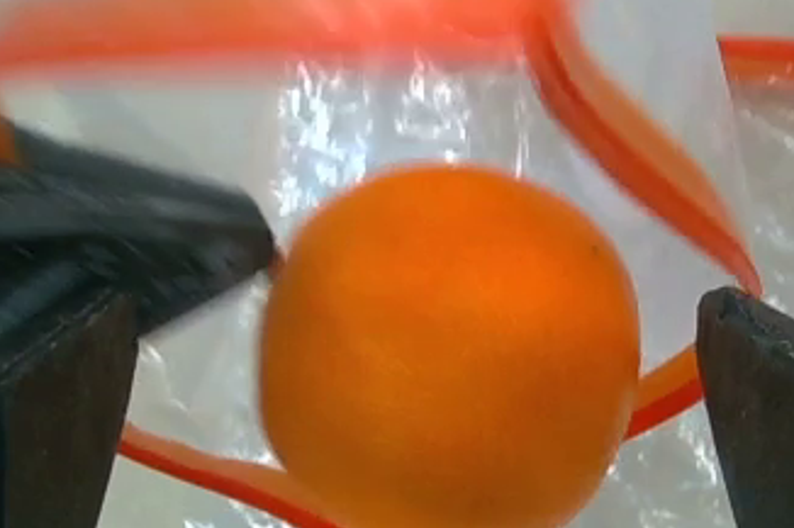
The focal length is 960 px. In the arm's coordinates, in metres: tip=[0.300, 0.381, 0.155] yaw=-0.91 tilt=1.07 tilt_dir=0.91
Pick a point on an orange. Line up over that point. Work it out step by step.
Orange: pixel (449, 354)
Where the gripper would land: (419, 311)
Offset right in the picture: about 0.004 m
Offset up in the picture: about -0.006 m
Picture right, in the arm's axes = (cos(yaw), sin(yaw)) = (cos(-0.91), sin(-0.91)) = (0.614, -0.790)
Picture up, in the arm's axes = (-sin(yaw), cos(yaw)) = (0.790, 0.614)
Move = offset right * picture right + offset up * picture up = 0.004 * (0.614, -0.790) + (-0.006) * (0.790, 0.614) = (-0.002, -0.007) m
Goal = tip + move = (0.300, 0.381) + (-0.002, -0.007) = (0.298, 0.374) m
Length of the move = sqrt((-0.002)^2 + (-0.007)^2) = 0.007 m
Already lined up (within 0.02 m)? 0.007 < 0.02, so yes
